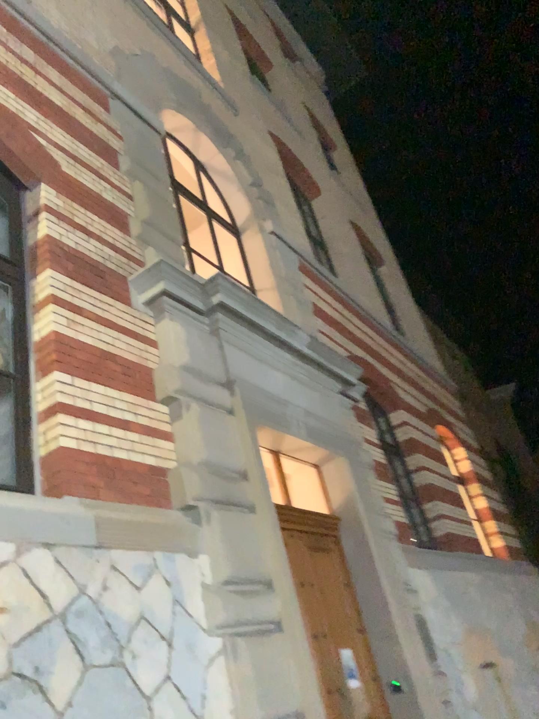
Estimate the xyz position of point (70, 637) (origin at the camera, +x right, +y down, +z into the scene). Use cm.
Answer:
(-88, 126, 263)

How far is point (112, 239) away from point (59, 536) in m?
2.58

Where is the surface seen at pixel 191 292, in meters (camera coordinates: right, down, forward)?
(-0.63, -0.49, 4.83)

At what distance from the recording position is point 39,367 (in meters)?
3.74

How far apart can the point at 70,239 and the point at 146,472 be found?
1.82 metres

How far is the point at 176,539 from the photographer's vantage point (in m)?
3.53

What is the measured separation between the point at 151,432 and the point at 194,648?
1353mm

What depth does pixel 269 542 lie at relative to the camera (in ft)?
13.6

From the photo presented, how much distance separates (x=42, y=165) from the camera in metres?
4.47

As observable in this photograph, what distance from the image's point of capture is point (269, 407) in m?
4.89

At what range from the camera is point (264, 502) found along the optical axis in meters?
4.36

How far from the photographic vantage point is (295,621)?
3.85 meters

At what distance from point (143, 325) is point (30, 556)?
2092mm

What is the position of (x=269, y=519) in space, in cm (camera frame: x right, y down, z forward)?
(1, 120, 427)

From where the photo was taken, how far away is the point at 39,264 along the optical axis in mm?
4141

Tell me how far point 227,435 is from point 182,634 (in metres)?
1.50

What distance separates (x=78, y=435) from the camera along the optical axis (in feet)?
11.4

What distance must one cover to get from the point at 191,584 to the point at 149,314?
2.03 meters
